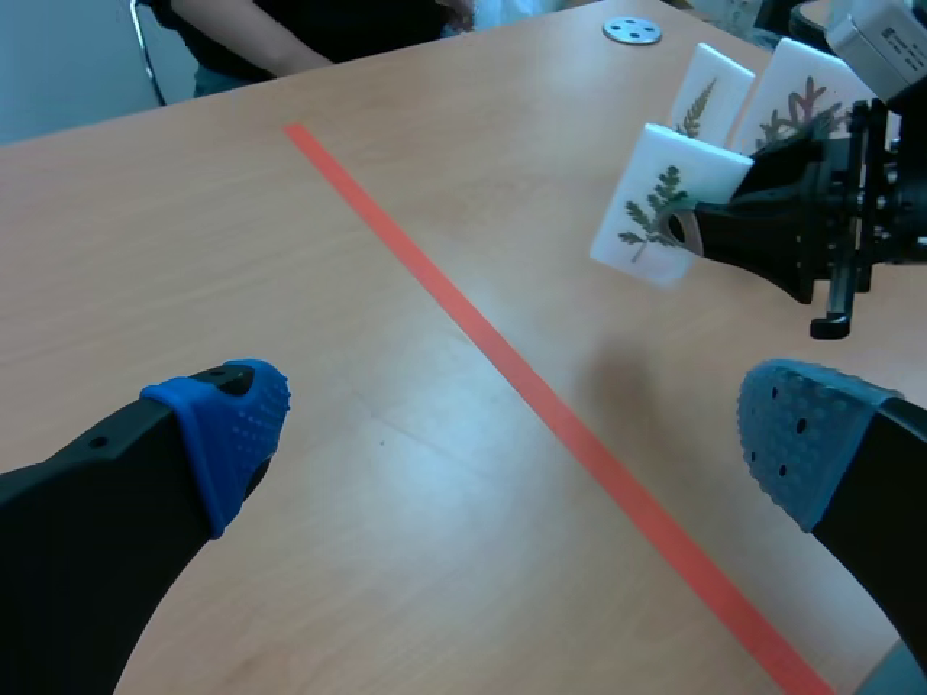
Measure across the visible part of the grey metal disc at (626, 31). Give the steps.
Real size ≈ 7.7 cm
Opposite edges: (603, 31), (661, 31)
Size in the image = 661 − 603 = 58 px
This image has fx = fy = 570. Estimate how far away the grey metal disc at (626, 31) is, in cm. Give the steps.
Distance from the camera = focal length × real size ÷ size in the image = 570 × 7.7 ÷ 58 = 75.7 cm
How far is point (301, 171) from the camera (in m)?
0.499
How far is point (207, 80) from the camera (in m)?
0.840
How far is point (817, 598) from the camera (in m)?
0.295
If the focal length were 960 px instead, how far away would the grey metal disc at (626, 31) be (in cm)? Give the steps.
Distance from the camera = focal length × real size ÷ size in the image = 960 × 7.7 ÷ 58 = 127.4 cm
